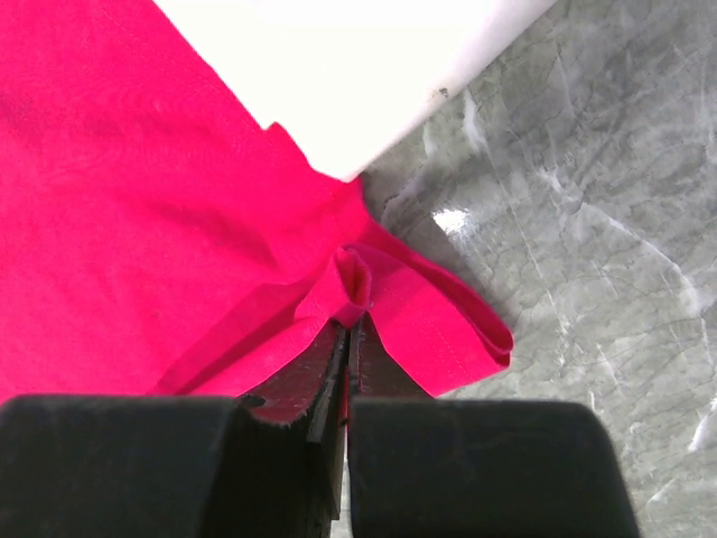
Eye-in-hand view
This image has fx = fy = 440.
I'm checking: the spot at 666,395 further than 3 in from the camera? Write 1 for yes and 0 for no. 1
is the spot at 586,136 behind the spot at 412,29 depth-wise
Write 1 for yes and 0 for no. 1
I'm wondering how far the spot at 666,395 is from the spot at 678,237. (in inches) ~3.1 in
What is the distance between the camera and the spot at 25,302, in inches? ~10.2 in
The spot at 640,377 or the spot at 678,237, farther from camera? The spot at 640,377
